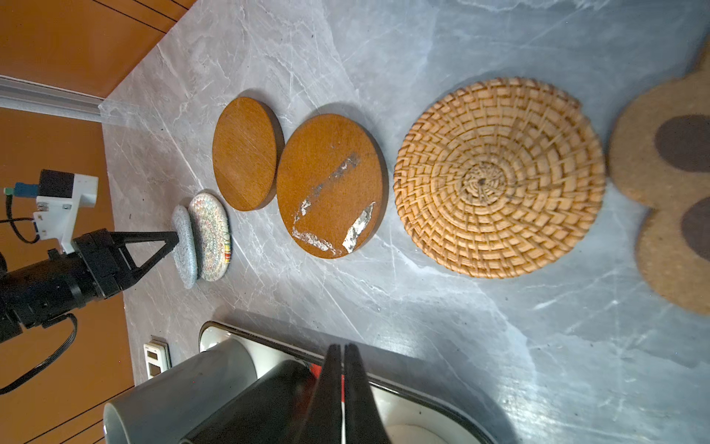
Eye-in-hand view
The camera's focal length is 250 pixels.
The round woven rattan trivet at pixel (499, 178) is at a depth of 14.1 cm.
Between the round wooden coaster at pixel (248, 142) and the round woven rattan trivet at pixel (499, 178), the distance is 22.3 cm.
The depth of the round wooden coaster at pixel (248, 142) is 25.2 cm.
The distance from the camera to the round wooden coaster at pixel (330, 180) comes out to 19.9 cm.
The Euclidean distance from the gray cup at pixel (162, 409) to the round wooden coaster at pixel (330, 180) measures 23.7 cm.
